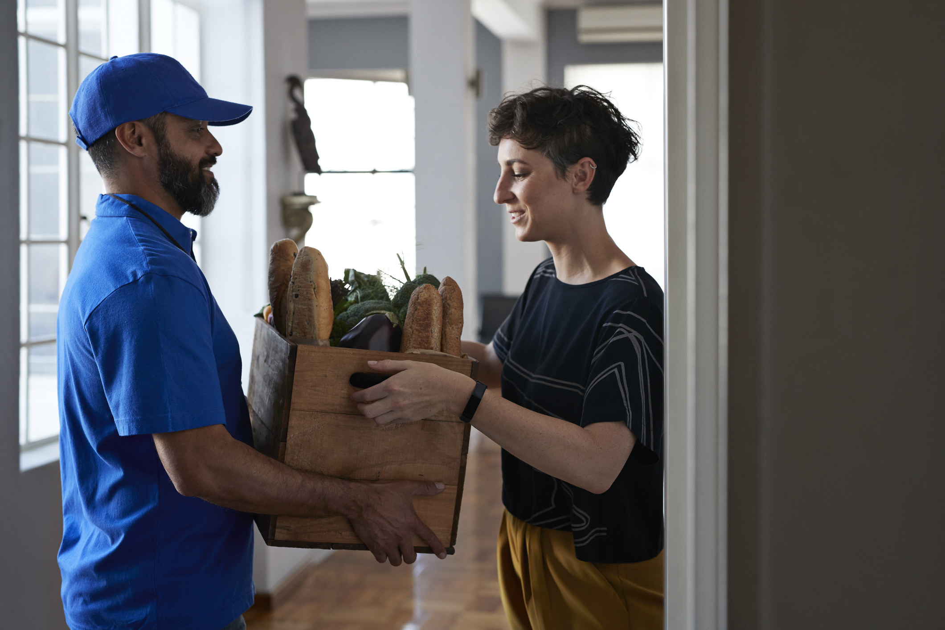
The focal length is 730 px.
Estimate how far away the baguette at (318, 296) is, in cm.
122.3
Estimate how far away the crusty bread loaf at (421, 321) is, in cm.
122.9
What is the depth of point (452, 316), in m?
1.271
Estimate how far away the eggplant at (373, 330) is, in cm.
121.2
